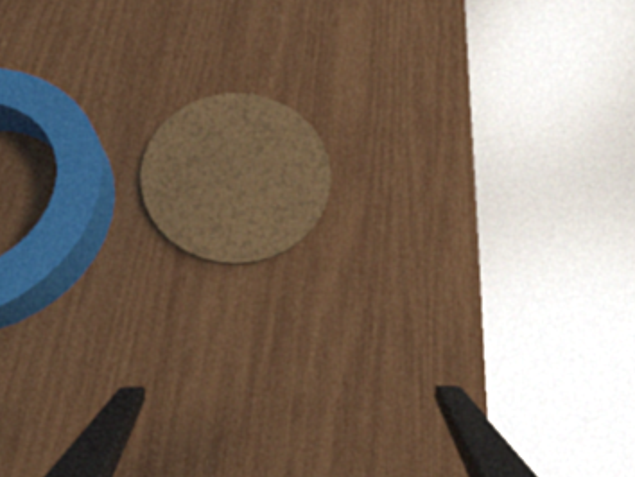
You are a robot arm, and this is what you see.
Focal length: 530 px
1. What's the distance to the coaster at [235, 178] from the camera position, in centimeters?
Maybe 23.8 cm.
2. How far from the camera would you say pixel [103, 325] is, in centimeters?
Depth: 21.3 cm.
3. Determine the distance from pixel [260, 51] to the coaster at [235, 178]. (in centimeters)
approx 7.7 cm
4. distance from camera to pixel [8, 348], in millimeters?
206 mm, roughly.
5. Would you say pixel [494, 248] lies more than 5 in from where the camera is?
yes
